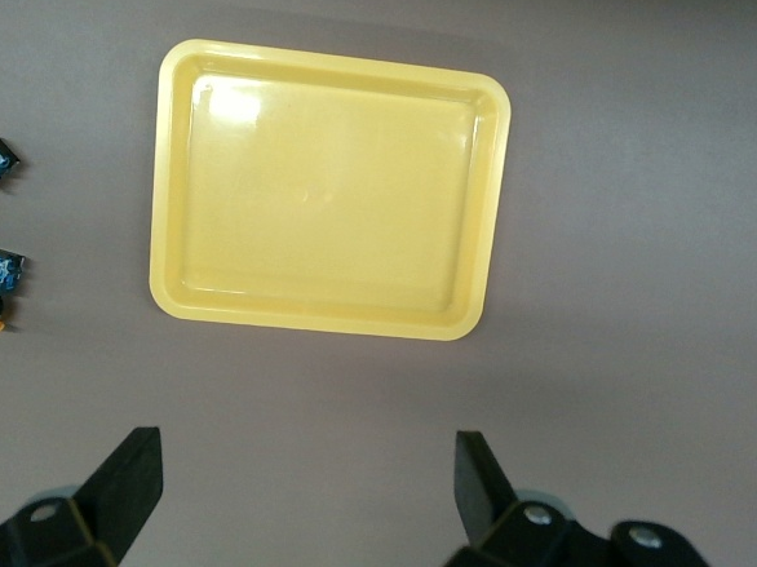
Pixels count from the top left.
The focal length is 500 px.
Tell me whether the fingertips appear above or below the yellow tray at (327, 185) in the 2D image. below
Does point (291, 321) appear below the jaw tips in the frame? no
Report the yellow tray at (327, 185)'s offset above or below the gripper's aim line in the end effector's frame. up: 0.094 m
